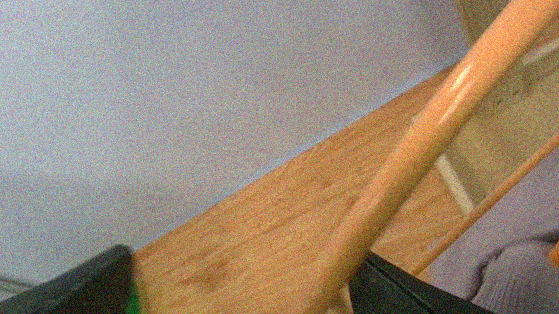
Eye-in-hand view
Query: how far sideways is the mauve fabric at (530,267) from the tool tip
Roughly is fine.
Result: 4 inches to the right
